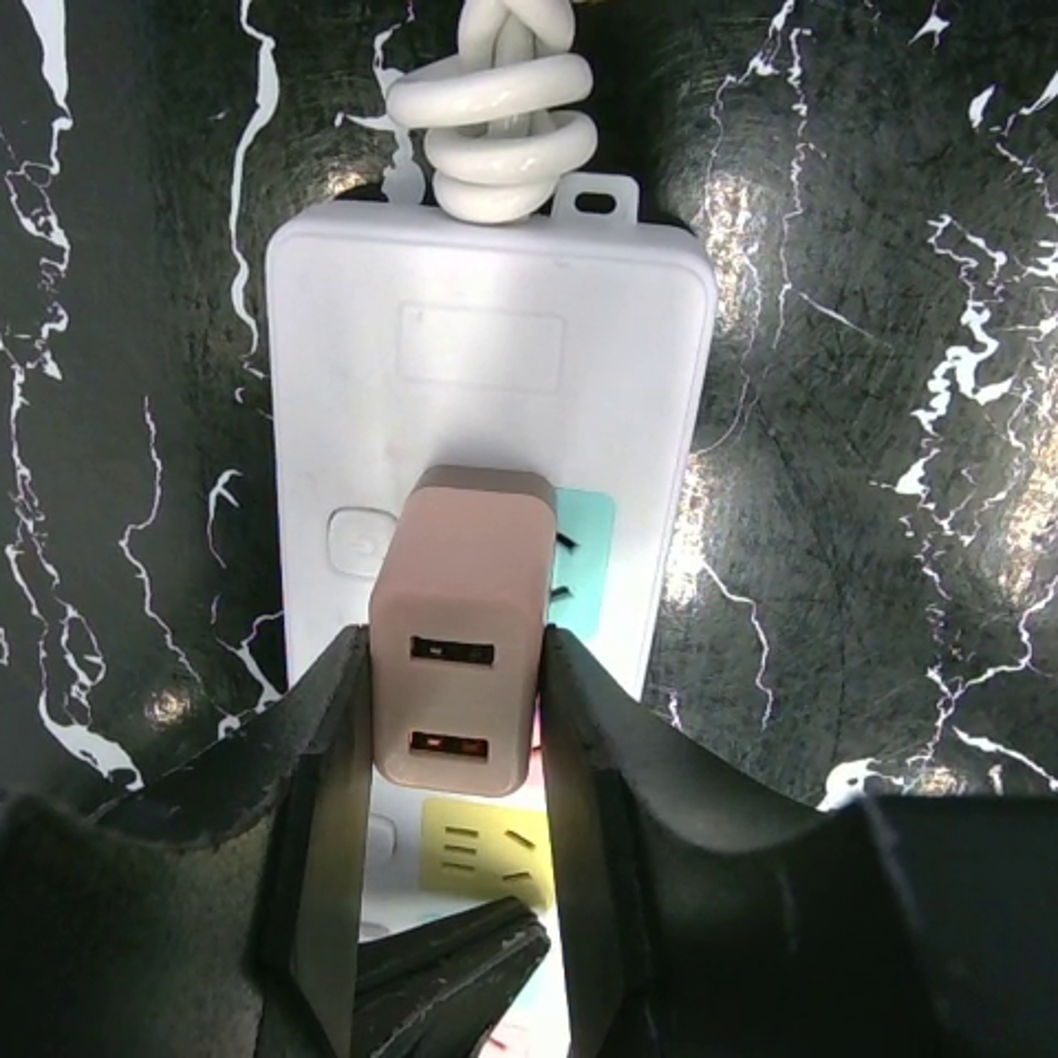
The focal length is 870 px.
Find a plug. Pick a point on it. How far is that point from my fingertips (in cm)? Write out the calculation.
Where the fingertips would meet: pixel (457, 651), depth ≈ 14.9 cm
Plug: pixel (463, 596), depth ≈ 12.7 cm
Ahead = object depth − fingertip depth = 12.7 − 14.9 = -2.2 cm
Right of the fingertips ≈ 0.1 cm
Down from the fingertips ≈ -1.1 cm
Total distance = √(ahead² + right² + down²) = √((-2.2)² + 0.1² + (-1.1)²) = 2.5 cm
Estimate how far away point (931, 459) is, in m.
0.180
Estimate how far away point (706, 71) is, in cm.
15.2
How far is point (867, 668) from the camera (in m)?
0.206
